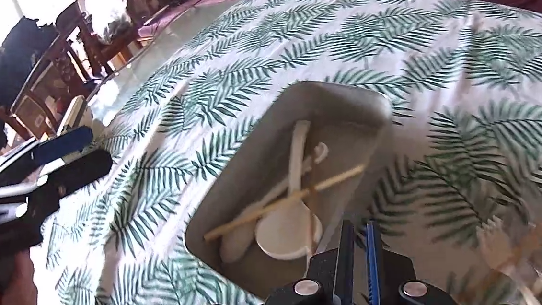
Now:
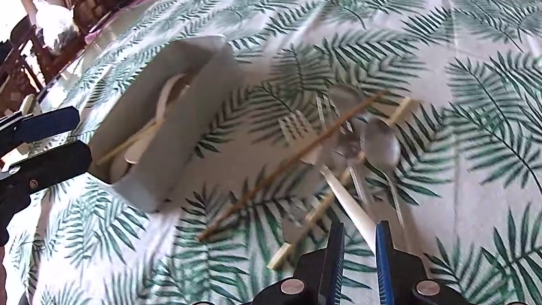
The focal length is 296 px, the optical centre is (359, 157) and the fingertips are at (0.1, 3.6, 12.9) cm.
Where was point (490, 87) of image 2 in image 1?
out of view
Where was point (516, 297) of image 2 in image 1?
out of view
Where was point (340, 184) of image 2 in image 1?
[533, 295]
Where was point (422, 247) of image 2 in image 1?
out of view
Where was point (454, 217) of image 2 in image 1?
out of view
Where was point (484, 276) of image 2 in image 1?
out of view
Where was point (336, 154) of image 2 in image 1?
[528, 265]
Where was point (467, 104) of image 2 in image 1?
out of view
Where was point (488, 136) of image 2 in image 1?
out of view
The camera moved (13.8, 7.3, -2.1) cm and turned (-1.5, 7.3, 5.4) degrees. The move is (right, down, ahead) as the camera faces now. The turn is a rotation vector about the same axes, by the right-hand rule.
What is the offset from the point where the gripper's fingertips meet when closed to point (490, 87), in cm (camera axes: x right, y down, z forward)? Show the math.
In image 1: out of view, so can't triangulate
Depth by eye ≈ 28.0 cm
Right of the camera ≈ 13.6 cm
Down from the camera ≈ -7.4 cm
Offset = (right, down, depth) - fingertips = (13.6, -7.4, 28.0) - (0.1, 3.6, 12.9) = (13.5, -11.0, 15.1) cm
Between the fingers? no
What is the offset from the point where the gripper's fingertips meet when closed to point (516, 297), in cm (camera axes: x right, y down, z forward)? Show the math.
In image 1: out of view, so can't triangulate
Depth by eye ≈ 16.6 cm
Right of the camera ≈ 10.8 cm
Down from the camera ≈ 9.6 cm
Offset = (right, down, depth) - fingertips = (10.8, 9.6, 16.6) - (0.1, 3.6, 12.9) = (10.7, 6.0, 3.7) cm
Between the fingers? no
